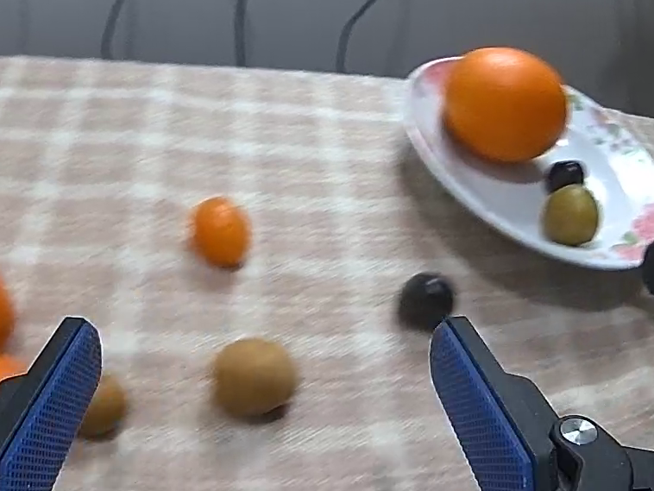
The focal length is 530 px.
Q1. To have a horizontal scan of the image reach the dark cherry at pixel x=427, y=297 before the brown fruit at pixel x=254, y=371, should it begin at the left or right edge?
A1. right

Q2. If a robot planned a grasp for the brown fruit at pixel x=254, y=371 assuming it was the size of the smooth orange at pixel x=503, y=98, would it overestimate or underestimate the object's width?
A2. overestimate

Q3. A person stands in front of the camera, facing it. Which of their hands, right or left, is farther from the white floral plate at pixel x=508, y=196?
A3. right

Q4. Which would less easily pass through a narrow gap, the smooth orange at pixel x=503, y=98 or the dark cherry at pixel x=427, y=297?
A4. the smooth orange

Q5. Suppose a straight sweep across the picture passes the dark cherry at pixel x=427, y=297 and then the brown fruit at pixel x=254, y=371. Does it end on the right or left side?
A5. left

